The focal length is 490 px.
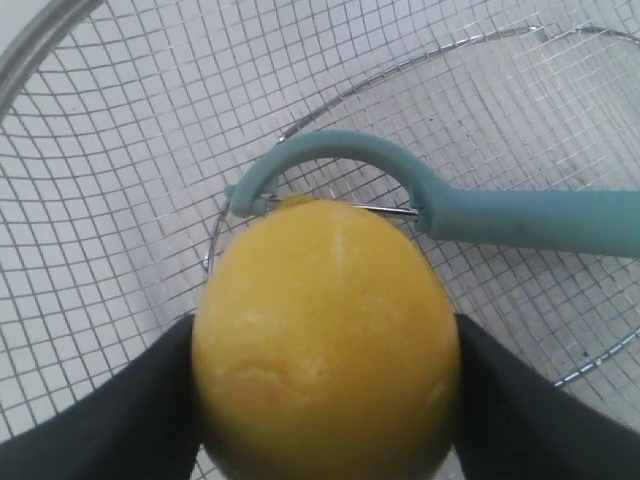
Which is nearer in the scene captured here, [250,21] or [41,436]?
[41,436]

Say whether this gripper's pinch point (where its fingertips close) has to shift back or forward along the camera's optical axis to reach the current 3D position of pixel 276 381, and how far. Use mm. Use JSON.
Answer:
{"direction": "back", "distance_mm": 33}

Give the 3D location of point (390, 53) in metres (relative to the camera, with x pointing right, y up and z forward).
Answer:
(0.029, 0.067, 0.202)

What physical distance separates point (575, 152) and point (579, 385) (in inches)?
3.47

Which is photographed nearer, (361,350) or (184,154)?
(361,350)

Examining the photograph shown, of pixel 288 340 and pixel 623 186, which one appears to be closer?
pixel 288 340

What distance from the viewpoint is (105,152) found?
0.190 metres

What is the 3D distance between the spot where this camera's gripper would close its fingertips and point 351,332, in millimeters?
34

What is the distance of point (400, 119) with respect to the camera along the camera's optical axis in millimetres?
195

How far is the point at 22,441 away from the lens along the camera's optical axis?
6.7 centimetres

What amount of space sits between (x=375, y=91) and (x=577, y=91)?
8.4 centimetres

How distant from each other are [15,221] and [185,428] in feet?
0.417

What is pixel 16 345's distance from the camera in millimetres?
171

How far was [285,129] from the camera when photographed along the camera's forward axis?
0.636ft

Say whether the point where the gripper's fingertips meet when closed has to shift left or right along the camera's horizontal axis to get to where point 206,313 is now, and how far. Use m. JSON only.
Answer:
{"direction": "left", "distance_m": 0.024}

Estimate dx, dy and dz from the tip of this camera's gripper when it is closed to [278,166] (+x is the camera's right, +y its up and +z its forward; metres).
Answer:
(-0.015, 0.049, 0.042)

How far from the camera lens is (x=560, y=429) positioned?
0.071 meters

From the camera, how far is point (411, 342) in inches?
3.56

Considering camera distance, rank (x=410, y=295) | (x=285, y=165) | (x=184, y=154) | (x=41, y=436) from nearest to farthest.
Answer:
(x=41, y=436) → (x=410, y=295) → (x=285, y=165) → (x=184, y=154)

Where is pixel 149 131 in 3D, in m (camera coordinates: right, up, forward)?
(-0.065, 0.033, 0.190)

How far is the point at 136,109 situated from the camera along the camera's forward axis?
190 millimetres

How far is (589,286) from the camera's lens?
182mm

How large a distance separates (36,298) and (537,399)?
16.6cm

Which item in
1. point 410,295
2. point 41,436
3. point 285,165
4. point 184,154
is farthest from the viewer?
point 184,154

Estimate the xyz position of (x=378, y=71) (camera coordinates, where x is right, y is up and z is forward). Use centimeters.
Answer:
(2.4, 5.9, 20.0)

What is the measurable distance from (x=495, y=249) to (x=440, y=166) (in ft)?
0.123

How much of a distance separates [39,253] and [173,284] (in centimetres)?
4.9
